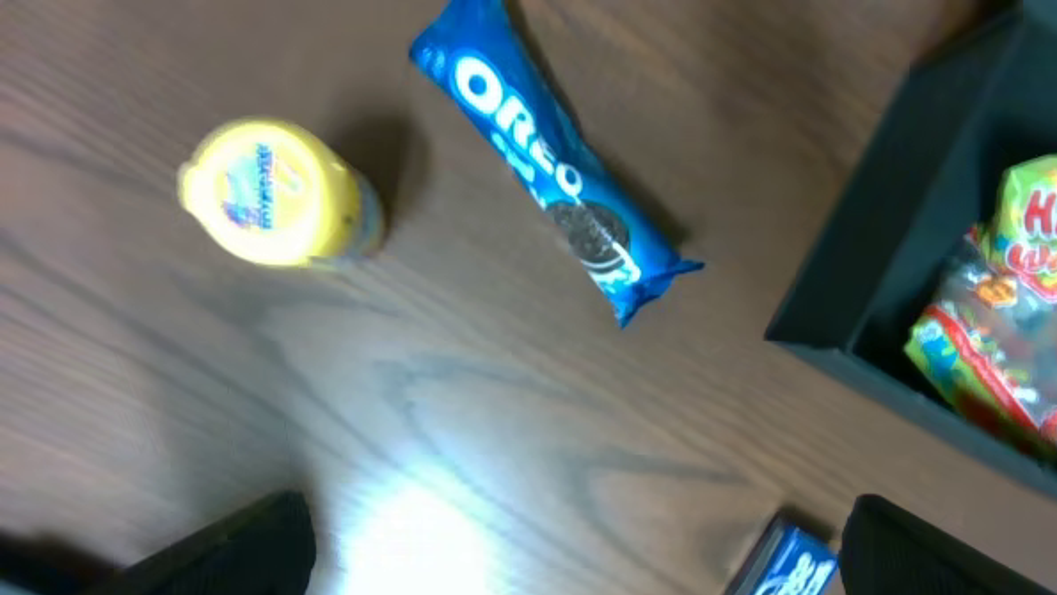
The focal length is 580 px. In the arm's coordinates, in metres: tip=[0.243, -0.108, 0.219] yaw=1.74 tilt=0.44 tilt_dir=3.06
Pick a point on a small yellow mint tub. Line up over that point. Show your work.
Small yellow mint tub: at (281, 203)
Spot straight below the gripper: (523, 368)
Offset right in the picture ≈ -0.095 m
Offset up in the picture ≈ 0.073 m
Picture right, in the arm's axes = (cos(yaw), sin(yaw)) = (cos(1.74), sin(1.74)) = (-0.168, 0.986)
Picture up, in the arm's axes = (-sin(yaw), cos(yaw)) = (-0.986, -0.168)
Move = offset right × picture right + offset up × picture up = -0.095 × (-0.168, 0.986) + 0.073 × (-0.986, -0.168) = (-0.056, -0.106) m
Target = tip + move = (0.243, -0.108) + (-0.056, -0.106) = (0.187, -0.214) m
Length of the move = √((-0.056)² + (-0.106)²) = 0.120 m
Lined up before moving (within 0.02 m)? 0.120 ≥ 0.02, so no
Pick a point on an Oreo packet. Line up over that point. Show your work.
Oreo packet: at (468, 52)
Spot straight below the gripper: (523, 368)
Offset right in the picture ≈ -0.028 m
Offset up in the picture ≈ 0.155 m
Picture right, in the arm's axes = (cos(yaw), sin(yaw)) = (cos(1.74), sin(1.74)) = (-0.168, 0.986)
Picture up, in the arm's axes = (-sin(yaw), cos(yaw)) = (-0.986, -0.168)
Move = offset right × picture right + offset up × picture up = -0.028 × (-0.168, 0.986) + 0.155 × (-0.986, -0.168) = (-0.148, -0.054) m
Target = tip + move = (0.243, -0.108) + (-0.148, -0.054) = (0.095, -0.162) m
Length of the move = √((-0.148)² + (-0.054)²) = 0.158 m
Lined up before moving (within 0.02 m)? 0.158 ≥ 0.02, so no
